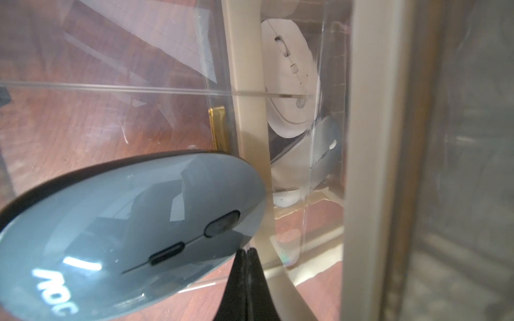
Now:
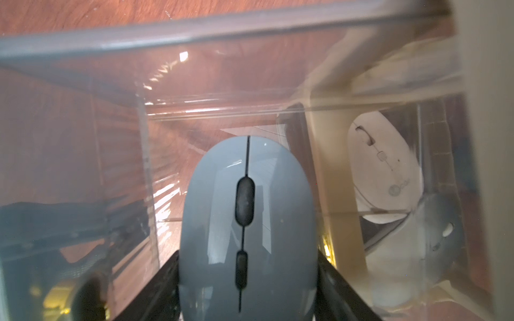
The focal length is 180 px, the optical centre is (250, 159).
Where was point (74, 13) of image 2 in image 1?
out of view
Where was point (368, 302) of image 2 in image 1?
[274, 204]
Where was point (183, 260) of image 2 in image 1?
moved
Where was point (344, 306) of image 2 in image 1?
on the gripper
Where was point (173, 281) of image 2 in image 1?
on the gripper
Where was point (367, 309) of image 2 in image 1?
on the gripper
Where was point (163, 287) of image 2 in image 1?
on the gripper
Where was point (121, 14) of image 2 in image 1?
out of view
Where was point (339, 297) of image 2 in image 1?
on the gripper
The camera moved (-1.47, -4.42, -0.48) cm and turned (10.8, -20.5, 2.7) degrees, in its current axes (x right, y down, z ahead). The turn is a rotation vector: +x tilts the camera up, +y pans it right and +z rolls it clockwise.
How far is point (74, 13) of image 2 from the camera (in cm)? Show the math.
Match in image 1: out of view, so can't triangulate
Estimated depth ≈ 16.4 cm
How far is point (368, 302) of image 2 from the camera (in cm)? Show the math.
Match in image 1: (274, 204)
Lens distortion: small, but non-square pixels can throw off triangulation
Estimated depth ≈ 15.4 cm
